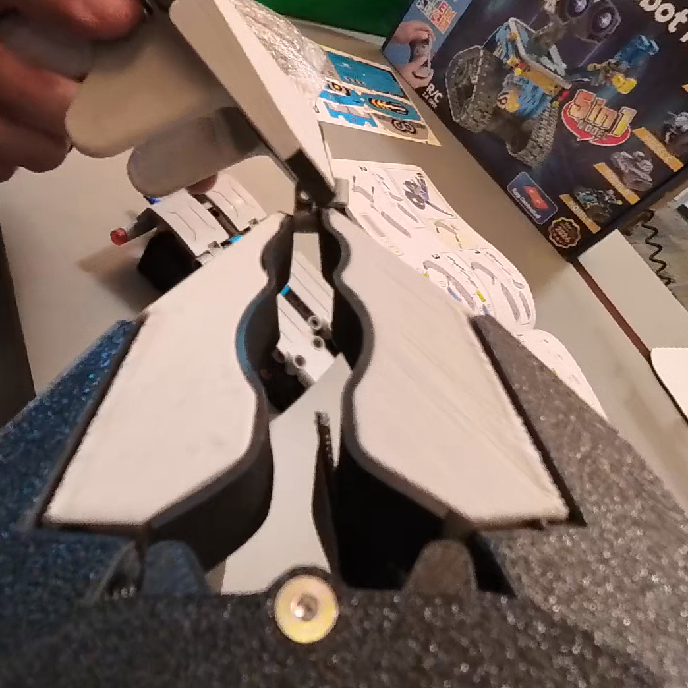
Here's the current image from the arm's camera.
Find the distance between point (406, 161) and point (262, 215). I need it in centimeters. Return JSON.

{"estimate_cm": 24.9}

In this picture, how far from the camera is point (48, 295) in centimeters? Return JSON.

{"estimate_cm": 22.8}

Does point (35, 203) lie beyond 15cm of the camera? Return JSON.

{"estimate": true}

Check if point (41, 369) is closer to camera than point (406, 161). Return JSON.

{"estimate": true}

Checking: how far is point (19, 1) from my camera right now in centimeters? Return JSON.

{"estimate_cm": 13.9}

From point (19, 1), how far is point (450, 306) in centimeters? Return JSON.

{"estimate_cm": 15.6}

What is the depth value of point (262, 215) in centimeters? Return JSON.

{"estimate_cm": 27.2}

